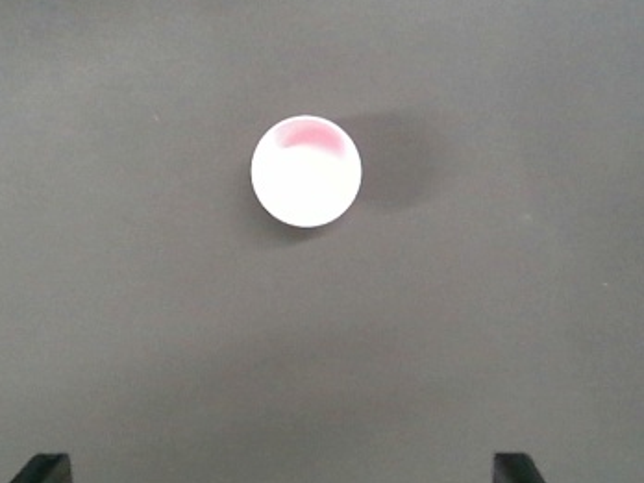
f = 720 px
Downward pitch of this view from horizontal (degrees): 78°
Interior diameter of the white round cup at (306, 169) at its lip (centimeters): 7.3 cm
